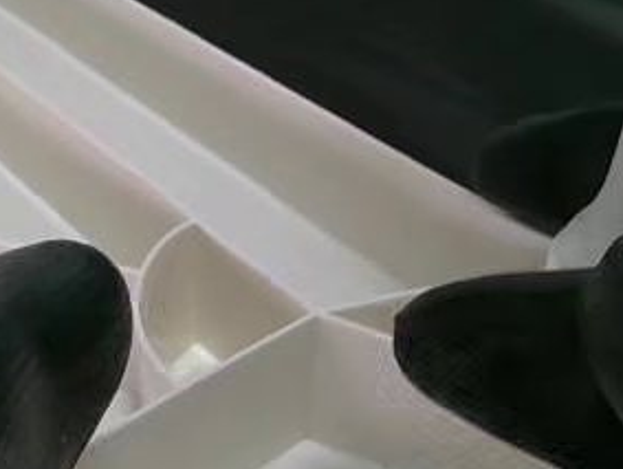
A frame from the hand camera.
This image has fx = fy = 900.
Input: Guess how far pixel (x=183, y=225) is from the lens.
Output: around 181 mm
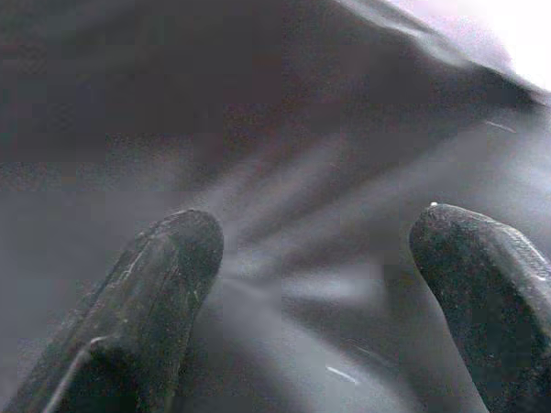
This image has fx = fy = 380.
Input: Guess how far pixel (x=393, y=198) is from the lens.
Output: around 120 mm
